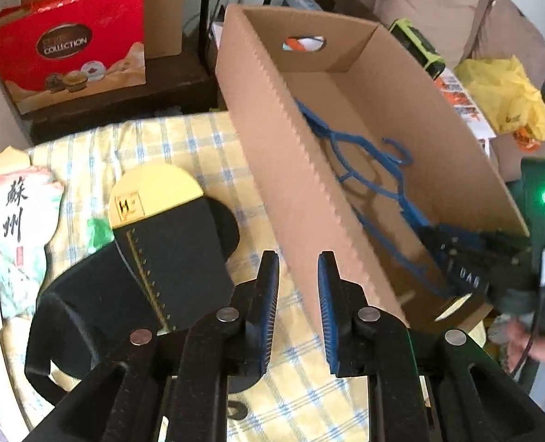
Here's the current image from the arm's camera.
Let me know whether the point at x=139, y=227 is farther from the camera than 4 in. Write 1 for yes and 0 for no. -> 1
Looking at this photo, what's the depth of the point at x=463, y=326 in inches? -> 6.5 in
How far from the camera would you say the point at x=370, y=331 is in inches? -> 2.9 in
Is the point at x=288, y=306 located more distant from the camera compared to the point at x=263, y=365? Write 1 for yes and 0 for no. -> 1
